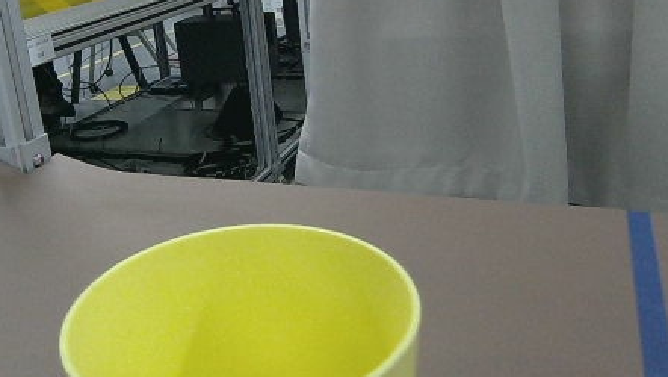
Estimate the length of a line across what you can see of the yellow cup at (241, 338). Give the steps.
True size ≈ 7.5 cm
Endpoints: (61, 338), (416, 338)
Size in pixels = 416 - 61 = 355 px
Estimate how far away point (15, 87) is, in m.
0.495
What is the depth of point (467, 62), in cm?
94.5
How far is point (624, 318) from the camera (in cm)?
27.9
